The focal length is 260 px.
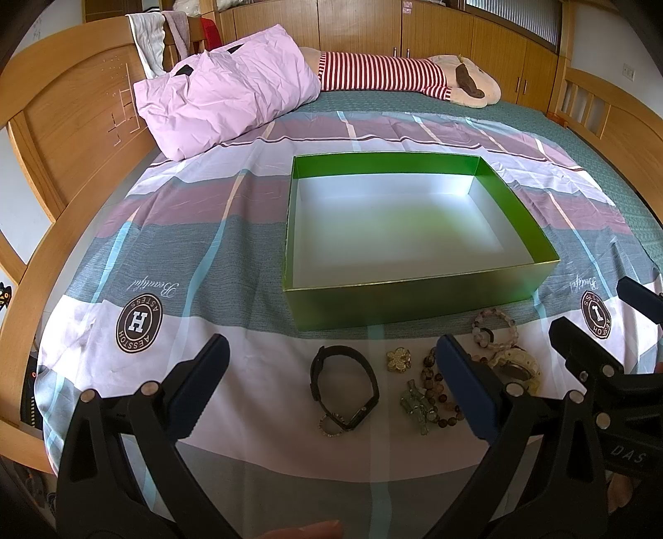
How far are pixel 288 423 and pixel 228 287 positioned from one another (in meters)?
0.159

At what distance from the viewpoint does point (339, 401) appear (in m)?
0.194

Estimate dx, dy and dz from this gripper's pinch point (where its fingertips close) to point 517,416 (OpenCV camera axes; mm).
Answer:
(55, 10, -81)

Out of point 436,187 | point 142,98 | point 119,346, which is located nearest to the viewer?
point 119,346

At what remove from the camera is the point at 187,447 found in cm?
15.8

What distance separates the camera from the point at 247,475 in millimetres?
148

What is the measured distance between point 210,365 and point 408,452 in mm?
175

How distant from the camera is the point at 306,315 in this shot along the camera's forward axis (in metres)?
0.212

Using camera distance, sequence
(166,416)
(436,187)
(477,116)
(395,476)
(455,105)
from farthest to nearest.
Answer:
(455,105), (477,116), (436,187), (395,476), (166,416)

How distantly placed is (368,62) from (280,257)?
3.050 ft

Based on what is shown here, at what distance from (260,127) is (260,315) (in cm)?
53.5

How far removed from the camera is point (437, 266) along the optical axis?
278 mm

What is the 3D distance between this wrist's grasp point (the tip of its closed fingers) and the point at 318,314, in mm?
83

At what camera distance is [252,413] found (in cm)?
18.5

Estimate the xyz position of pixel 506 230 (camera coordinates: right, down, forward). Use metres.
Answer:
(0.232, -0.044, 0.278)

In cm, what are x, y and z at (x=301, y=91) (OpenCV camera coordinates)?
(-9.0, -51.4, 63.0)

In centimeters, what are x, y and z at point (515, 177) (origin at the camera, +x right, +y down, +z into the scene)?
(38.6, -18.1, 41.2)

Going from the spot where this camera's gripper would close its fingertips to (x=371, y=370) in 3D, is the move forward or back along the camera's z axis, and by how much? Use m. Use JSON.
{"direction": "forward", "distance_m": 0.077}

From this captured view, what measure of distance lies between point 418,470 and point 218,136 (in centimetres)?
67.7

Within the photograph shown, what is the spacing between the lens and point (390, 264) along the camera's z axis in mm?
283

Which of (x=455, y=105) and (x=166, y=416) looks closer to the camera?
(x=166, y=416)

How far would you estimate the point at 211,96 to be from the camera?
1.557ft

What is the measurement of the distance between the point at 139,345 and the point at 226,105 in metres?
0.548

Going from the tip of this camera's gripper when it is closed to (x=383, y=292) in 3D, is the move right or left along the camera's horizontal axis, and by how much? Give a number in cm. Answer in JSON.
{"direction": "right", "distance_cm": 4.0}

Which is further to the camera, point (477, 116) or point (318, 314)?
point (477, 116)

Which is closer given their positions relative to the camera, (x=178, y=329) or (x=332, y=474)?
(x=332, y=474)

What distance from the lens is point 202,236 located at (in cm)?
32.7
